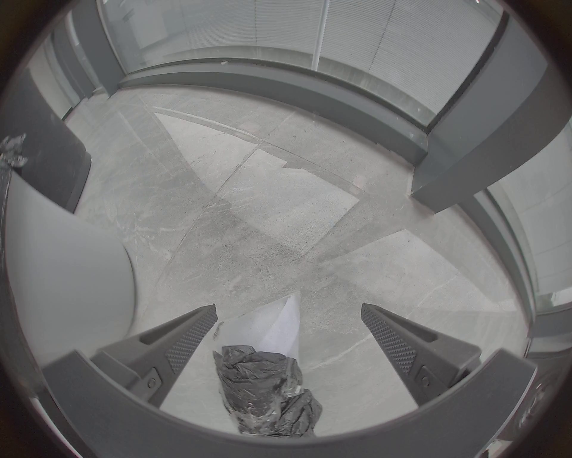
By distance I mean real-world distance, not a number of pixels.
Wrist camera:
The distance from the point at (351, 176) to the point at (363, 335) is 221 mm.
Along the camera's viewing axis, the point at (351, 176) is 220 mm out.
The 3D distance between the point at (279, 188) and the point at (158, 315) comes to 243 mm.
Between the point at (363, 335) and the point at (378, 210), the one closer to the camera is the point at (363, 335).
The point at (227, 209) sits 200 mm from the camera.
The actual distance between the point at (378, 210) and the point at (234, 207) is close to 205 mm.
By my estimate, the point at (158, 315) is 155 mm from the camera.
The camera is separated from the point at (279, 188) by 210 mm.
